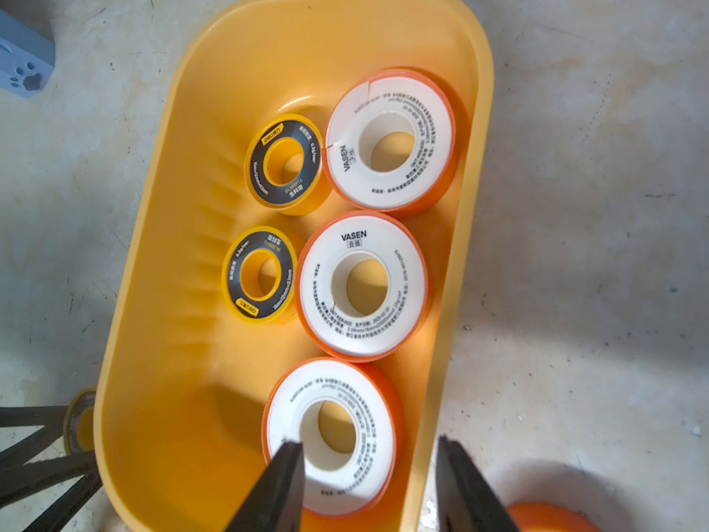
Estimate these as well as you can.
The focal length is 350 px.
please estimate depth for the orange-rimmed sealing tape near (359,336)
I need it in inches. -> ~6.8 inches
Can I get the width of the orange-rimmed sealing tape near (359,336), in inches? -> ~2.7 inches
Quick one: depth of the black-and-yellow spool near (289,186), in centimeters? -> ~20.7 centimeters
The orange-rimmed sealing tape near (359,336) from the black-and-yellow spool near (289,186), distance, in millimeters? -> ~93 millimeters
